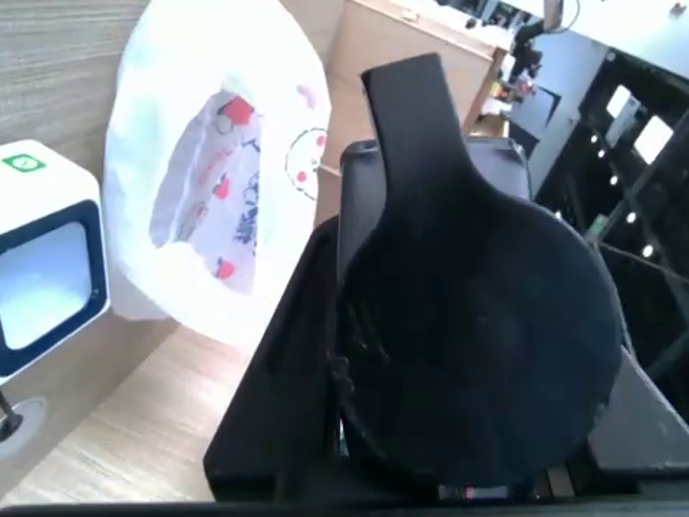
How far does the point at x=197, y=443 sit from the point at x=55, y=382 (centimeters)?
Approx. 16.1 centimeters
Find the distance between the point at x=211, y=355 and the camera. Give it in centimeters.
Approx. 63.0 centimeters
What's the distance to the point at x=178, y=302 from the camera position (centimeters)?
Approx. 44.4 centimeters
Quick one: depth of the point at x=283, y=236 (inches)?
Approx. 19.8 inches
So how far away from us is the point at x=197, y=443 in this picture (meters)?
Approx. 0.535 meters
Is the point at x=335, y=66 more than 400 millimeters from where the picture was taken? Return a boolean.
True
